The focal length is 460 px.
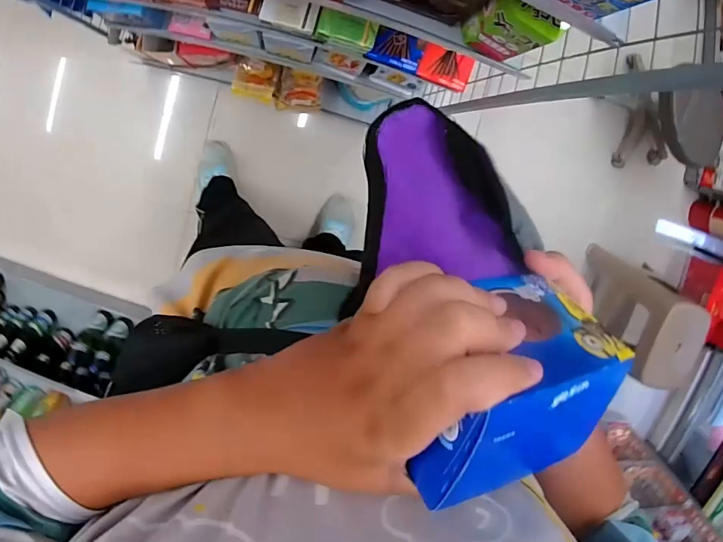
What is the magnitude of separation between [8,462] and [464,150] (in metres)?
0.35

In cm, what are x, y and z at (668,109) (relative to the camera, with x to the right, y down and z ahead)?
(102.8, -48.2, 120.1)

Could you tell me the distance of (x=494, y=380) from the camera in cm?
17.5

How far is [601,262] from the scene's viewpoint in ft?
5.88

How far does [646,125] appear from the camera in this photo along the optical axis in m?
1.51

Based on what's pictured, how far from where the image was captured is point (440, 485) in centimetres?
20.4

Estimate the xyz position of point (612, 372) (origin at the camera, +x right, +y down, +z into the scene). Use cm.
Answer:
(13.1, 5.3, 21.0)

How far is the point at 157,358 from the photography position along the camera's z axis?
0.39 metres

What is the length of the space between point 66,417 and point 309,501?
160mm

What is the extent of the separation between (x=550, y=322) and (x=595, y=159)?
1.79 meters

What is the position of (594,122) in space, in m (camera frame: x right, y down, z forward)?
(0.954, -0.557, 1.619)

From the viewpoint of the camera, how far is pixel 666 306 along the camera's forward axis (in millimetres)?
1981

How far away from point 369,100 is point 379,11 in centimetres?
72.9

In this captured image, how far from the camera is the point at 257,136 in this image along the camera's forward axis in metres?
1.28

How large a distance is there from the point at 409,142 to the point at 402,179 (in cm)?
2.1

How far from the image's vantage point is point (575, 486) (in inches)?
12.54

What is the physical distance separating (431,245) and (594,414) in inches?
5.38

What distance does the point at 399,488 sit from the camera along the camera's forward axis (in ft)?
0.75
